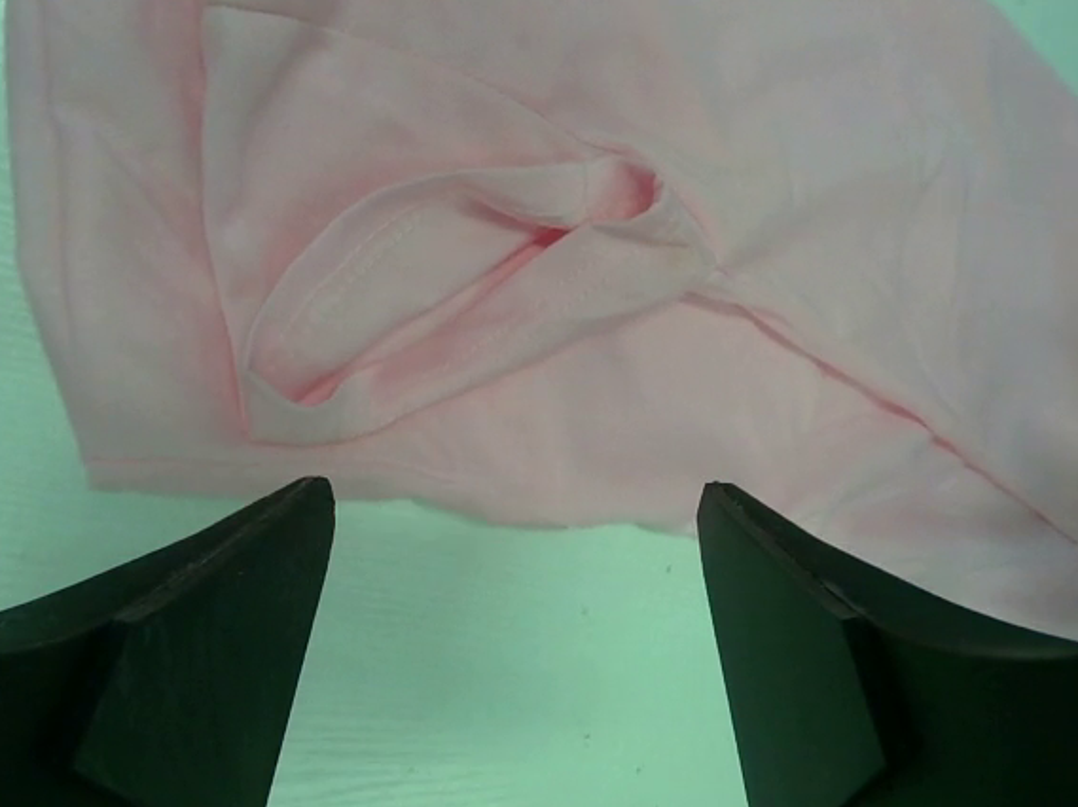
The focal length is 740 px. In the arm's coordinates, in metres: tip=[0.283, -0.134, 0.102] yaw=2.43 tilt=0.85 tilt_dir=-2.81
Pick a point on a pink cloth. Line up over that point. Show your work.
Pink cloth: pixel (506, 233)
Spot straight below the gripper: (382, 422)
Gap right in the picture ≈ 0.039 m
Gap up in the picture ≈ 0.056 m
Picture right, in the arm's axes = (cos(yaw), sin(yaw)) = (cos(2.43), sin(2.43)) = (-0.757, 0.653)
Picture up, in the arm's axes = (-sin(yaw), cos(yaw)) = (-0.653, -0.757)
Move = gap right × picture right + gap up × picture up = 0.039 × (-0.757, 0.653) + 0.056 × (-0.653, -0.757) = (-0.066, -0.017) m
Target = tip + move = (0.283, -0.134) + (-0.066, -0.017) = (0.217, -0.151) m
Distance to move = √((-0.066)² + (-0.017)²) = 0.068 m
Lined up before the move (within 0.02 m)? 0.068 ≥ 0.02, so no
